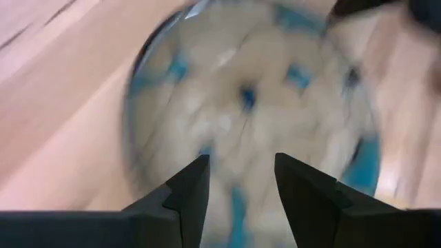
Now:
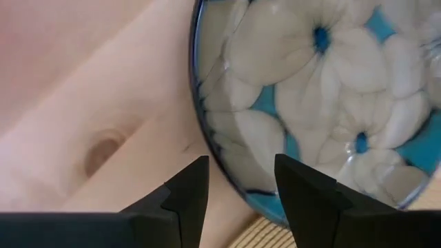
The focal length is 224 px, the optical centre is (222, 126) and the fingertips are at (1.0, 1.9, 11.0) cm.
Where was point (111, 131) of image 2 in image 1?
[70, 203]
